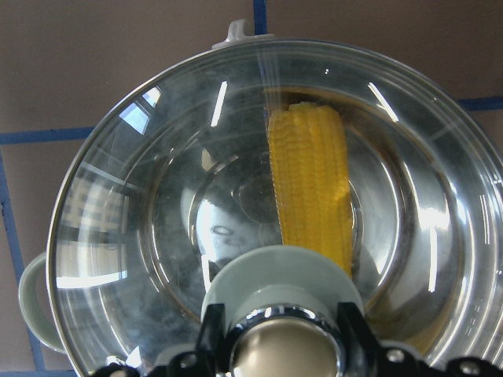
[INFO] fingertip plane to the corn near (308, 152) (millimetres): 65
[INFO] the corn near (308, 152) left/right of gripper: right
